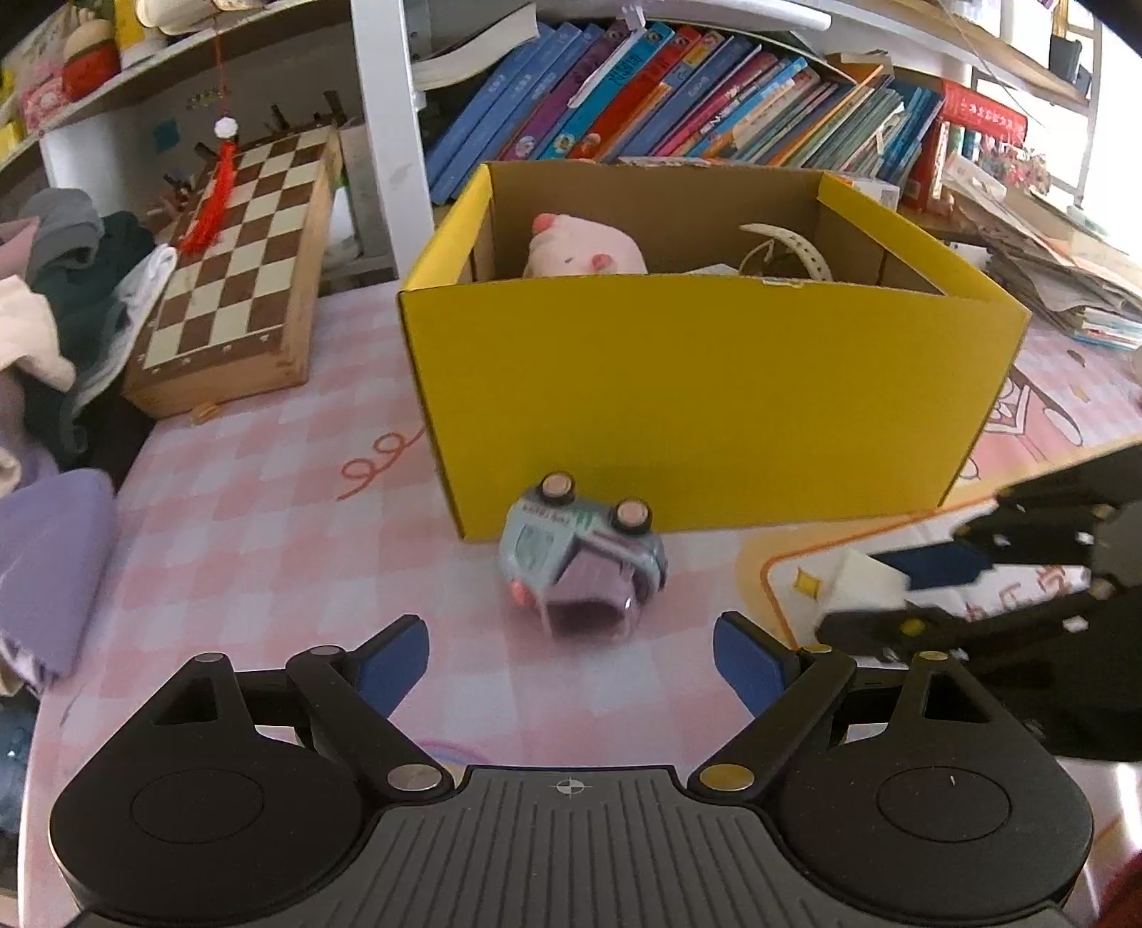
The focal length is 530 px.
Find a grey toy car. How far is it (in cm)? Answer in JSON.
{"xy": [580, 562], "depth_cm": 17.7}
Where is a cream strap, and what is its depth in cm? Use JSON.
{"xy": [806, 253], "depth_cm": 26.8}
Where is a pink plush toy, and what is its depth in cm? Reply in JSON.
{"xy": [569, 246], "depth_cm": 26.4}
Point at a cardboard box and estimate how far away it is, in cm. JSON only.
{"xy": [723, 400], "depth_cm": 17.7}
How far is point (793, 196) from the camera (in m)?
0.303
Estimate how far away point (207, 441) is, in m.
0.293
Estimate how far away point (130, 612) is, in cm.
20.1
